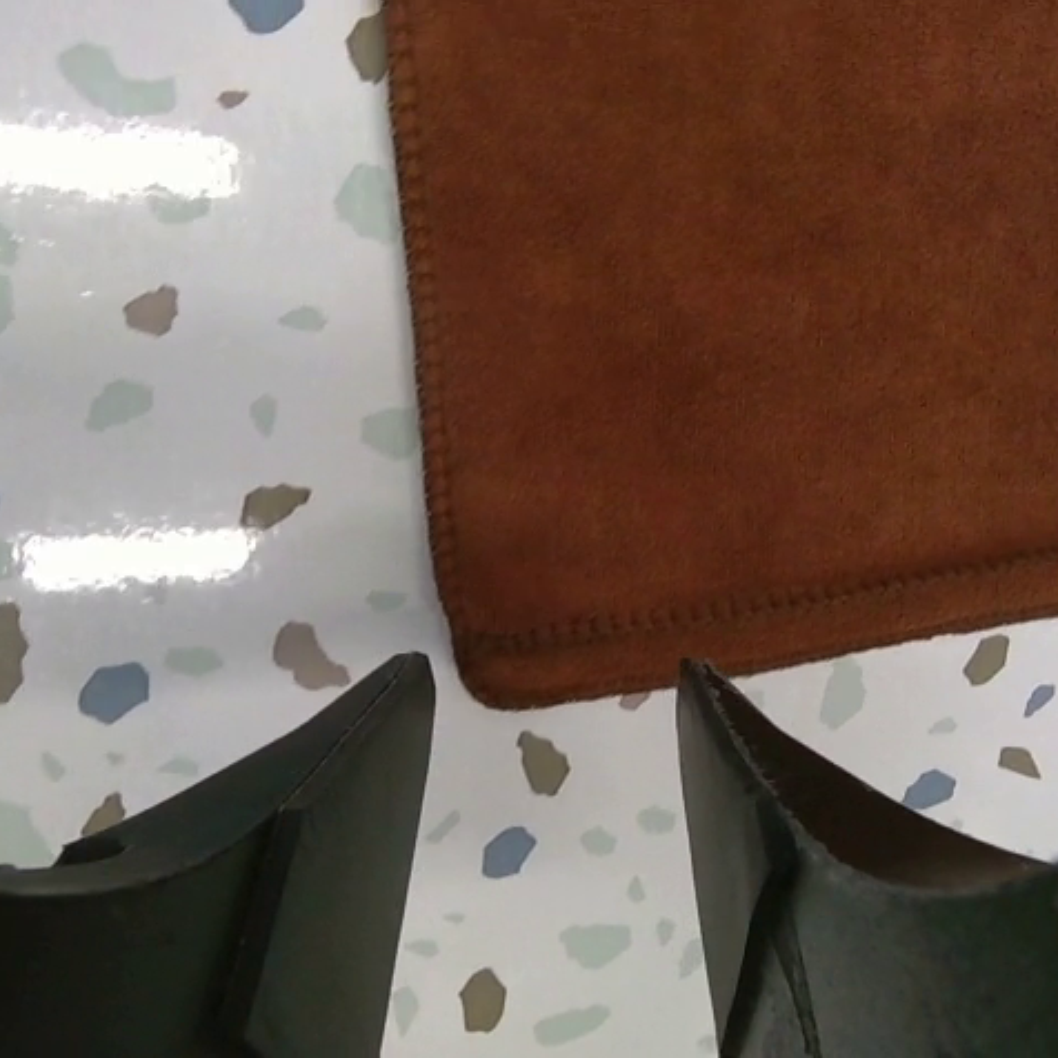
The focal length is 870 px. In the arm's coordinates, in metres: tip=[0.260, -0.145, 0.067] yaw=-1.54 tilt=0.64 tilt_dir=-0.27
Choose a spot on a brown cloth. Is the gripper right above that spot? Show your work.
Brown cloth: pixel (854, 318)
Going straight down, the gripper lands at: (511, 589)
Offset right in the image: about 0.080 m
Offset up in the image: about 0.060 m
Image right, in the arm's axes = (cos(yaw), sin(yaw)) = (cos(-1.54), sin(-1.54)) = (0.031, -1.000)
Image up, in the arm's axes = (-sin(yaw), cos(yaw)) = (1.000, 0.031)
Move = offset right * image right + offset up * image up = 0.080 * (0.031, -1.000) + 0.060 * (1.000, 0.031) = (0.062, -0.078) m
Target = tip + move = (0.260, -0.145) + (0.062, -0.078) = (0.322, -0.223) m
Length of the move = sqrt(0.062^2 + (-0.078)^2) = 0.100 m
Lined up (within 0.02 m)? 0.100 >= 0.02, so no
